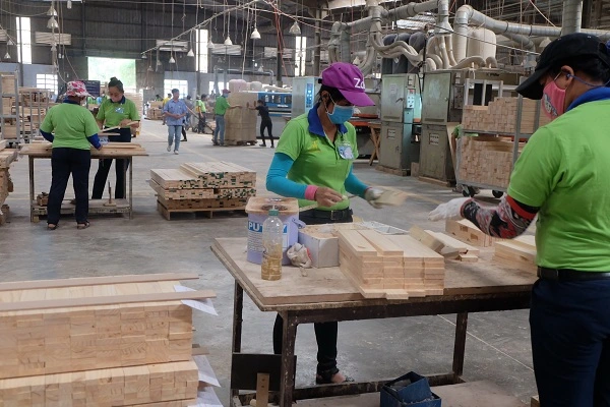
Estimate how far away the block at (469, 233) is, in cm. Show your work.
Edge pixels: (446, 221), (491, 246)
Physical size ≈ 24.6 cm
Apparent size = √((491 - 446)² + (246 - 221)²) = 51 px
Focal length ≈ 610 px
Depth = focal length · physical size / apparent size = 610 · 24.6 / 51 = 294.2 cm
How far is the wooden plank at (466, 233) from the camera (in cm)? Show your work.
Edge pixels: (446, 220), (492, 245)
Physical size ≈ 24.6 cm
Apparent size = √((492 - 446)² + (245 - 220)²) = 52 px
Depth = focal length · physical size / apparent size = 610 · 24.6 / 52 = 288.6 cm
